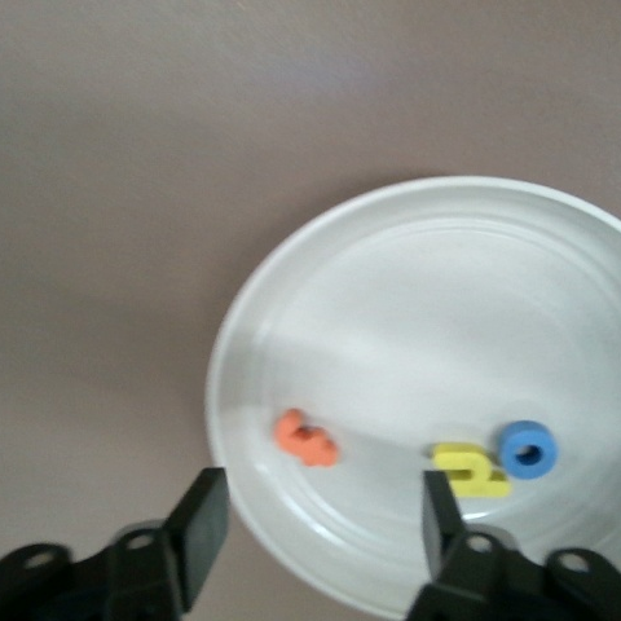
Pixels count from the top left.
| fingertip move to the beige plate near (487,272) (L/R, U/D, F/B) | 61 millimeters right, 71 millimeters up, 43 millimeters forward |
